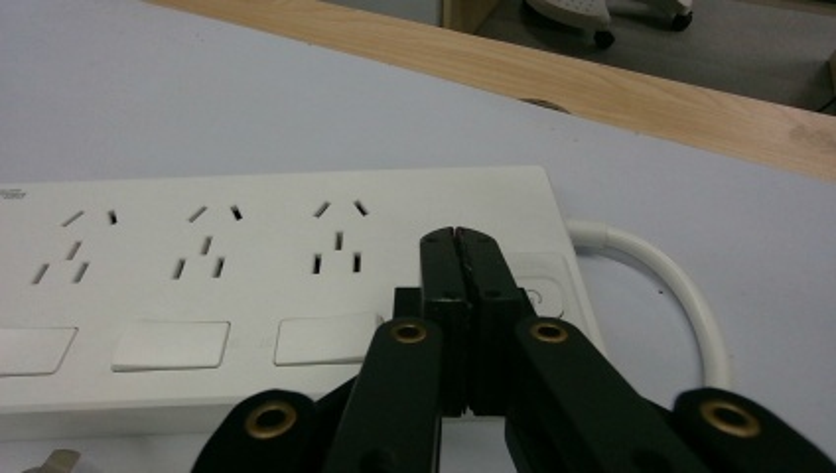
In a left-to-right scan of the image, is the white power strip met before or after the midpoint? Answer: before
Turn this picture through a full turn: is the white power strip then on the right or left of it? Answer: left
